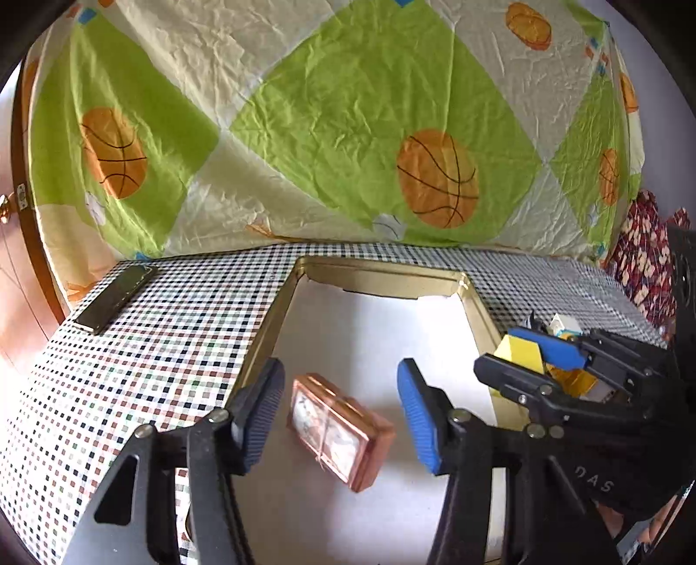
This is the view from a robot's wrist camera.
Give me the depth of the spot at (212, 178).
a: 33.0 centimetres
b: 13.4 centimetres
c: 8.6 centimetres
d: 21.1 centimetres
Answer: a
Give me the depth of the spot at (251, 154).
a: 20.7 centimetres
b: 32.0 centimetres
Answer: b
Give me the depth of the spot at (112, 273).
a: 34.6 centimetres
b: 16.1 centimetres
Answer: a
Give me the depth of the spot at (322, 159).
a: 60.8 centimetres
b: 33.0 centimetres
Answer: b
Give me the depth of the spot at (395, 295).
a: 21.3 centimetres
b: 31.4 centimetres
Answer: b
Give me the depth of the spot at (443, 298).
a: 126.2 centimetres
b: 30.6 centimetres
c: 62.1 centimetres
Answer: b
